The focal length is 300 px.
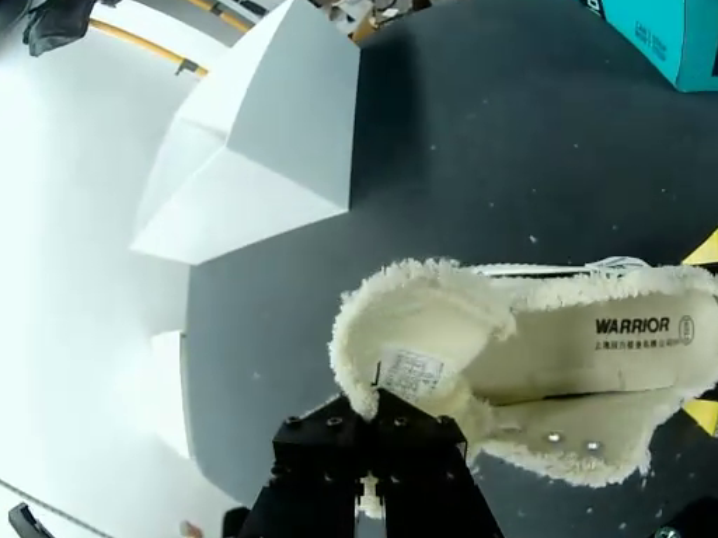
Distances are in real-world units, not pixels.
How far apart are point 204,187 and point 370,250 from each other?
0.538 ft

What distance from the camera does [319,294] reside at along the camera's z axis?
0.966 ft

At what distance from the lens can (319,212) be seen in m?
0.295

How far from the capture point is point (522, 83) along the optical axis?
0.679 ft

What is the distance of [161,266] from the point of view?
1.226 m

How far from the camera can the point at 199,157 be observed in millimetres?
514

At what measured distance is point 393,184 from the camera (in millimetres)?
270

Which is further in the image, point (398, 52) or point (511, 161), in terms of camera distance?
point (398, 52)

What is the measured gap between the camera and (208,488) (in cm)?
108.8

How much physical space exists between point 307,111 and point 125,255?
52.29 inches

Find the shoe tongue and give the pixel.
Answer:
[401,364]

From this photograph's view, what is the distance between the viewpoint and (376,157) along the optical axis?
290 mm

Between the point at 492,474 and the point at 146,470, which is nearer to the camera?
the point at 492,474

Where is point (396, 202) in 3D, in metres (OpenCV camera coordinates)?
(0.033, -0.060, 0.263)

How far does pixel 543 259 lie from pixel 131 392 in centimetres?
148.9

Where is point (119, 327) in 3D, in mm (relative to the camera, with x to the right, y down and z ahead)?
(-1072, 237, 987)

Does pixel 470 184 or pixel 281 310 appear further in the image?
pixel 281 310

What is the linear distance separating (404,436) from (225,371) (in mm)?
384
